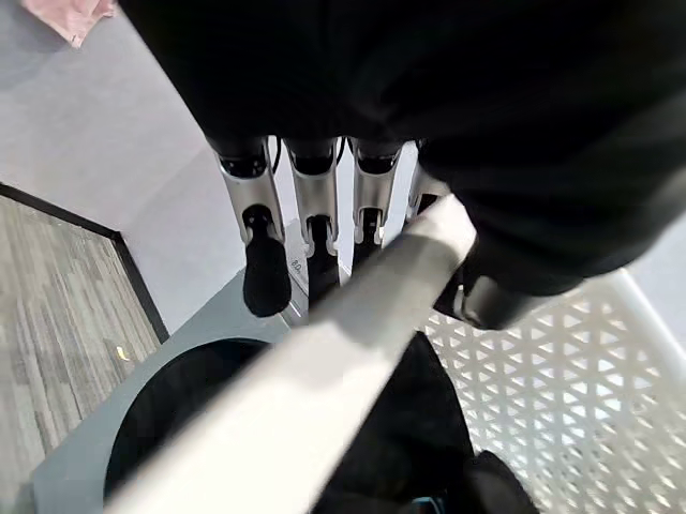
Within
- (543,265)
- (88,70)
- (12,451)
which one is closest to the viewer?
(543,265)

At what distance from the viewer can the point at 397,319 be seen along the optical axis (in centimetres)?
9.1

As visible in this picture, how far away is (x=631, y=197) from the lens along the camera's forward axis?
0.05 metres

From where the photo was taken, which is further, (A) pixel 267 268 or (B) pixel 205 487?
(A) pixel 267 268

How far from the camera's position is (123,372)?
1022 millimetres

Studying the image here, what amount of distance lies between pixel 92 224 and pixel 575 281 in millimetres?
1738

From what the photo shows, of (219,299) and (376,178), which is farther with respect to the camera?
(219,299)

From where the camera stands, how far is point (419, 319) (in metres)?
0.10

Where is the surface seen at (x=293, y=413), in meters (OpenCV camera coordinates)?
(-0.013, 0.030, 0.074)

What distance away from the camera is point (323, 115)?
0.190 feet

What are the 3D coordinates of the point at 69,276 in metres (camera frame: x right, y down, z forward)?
(-0.934, 0.000, 1.118)

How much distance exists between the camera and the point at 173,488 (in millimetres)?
61

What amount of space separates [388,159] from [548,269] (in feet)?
0.19

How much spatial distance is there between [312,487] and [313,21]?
0.08 meters

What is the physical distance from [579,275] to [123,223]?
1.61m

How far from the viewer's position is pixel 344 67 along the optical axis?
47mm

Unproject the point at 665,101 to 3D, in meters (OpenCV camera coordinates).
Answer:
(0.036, -0.020, 0.038)

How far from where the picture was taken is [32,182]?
1188mm

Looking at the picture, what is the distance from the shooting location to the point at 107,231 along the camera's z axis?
137.9 cm

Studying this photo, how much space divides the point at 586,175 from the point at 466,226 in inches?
2.74

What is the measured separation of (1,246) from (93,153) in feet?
1.49

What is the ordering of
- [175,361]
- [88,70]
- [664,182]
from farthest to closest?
[88,70], [175,361], [664,182]

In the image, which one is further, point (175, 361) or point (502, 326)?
point (175, 361)
